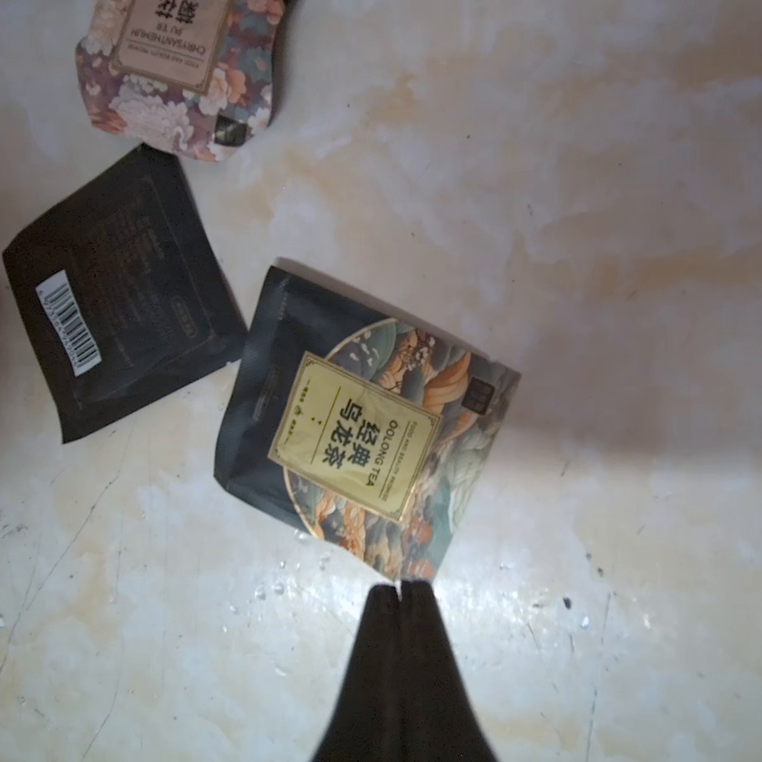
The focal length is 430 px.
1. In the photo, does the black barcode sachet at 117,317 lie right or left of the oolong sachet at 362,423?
left
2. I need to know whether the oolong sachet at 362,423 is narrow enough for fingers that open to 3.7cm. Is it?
no
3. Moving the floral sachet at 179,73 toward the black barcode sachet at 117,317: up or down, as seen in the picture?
down
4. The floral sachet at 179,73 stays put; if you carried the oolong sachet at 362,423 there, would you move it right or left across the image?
left
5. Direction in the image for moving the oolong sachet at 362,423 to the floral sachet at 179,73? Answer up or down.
up
